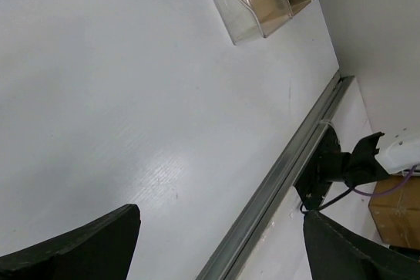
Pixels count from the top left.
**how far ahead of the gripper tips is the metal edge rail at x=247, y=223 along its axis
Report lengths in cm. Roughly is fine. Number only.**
18

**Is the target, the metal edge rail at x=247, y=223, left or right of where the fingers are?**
right

